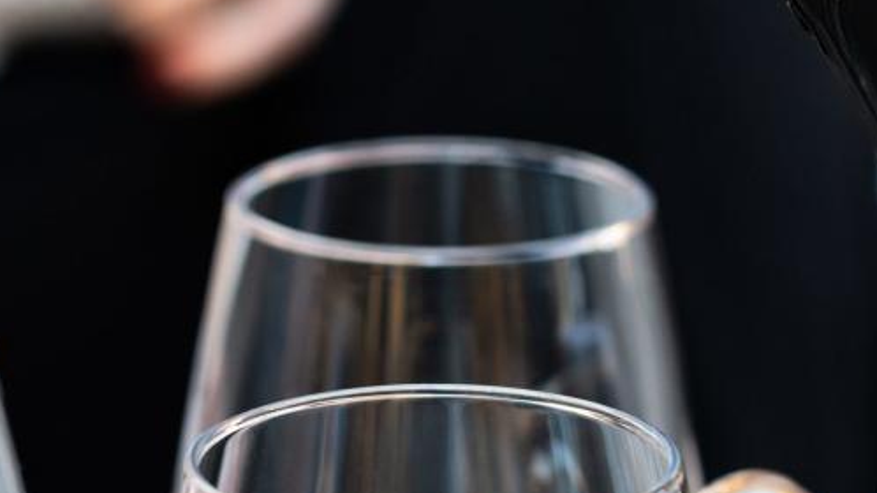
Query: How much distance lies between the empty wine glass at [439, 279] and the point at [472, 175], point to point in millimetres? No need to be exact.
Result: 63 millimeters
Query: What is the depth value of the empty wine glass at [439, 279] in millimetres? No need to be exact.
Result: 571 millimeters
Query: Can you estimate how far the point at [374, 353] is from the point at [393, 164] in millimetres? No need to be exact.
Result: 69 millimeters
Query: Quick one: depth of the point at [374, 353] in millimetres? No need to be exact.
Result: 569 millimeters
